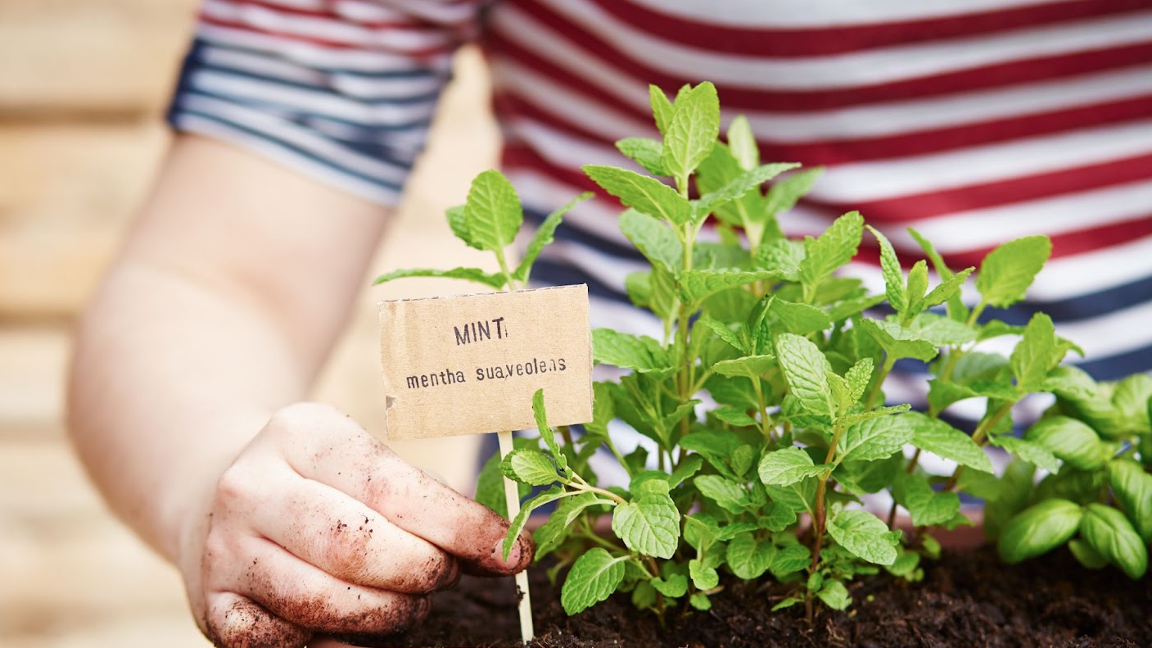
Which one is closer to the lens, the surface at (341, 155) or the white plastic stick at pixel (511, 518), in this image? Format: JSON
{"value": "white plastic stick at pixel (511, 518)"}

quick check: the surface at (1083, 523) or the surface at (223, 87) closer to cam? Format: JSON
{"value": "surface at (1083, 523)"}

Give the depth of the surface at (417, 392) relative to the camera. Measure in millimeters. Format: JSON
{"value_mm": 496}

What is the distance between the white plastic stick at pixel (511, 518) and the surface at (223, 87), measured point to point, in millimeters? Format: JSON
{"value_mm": 255}

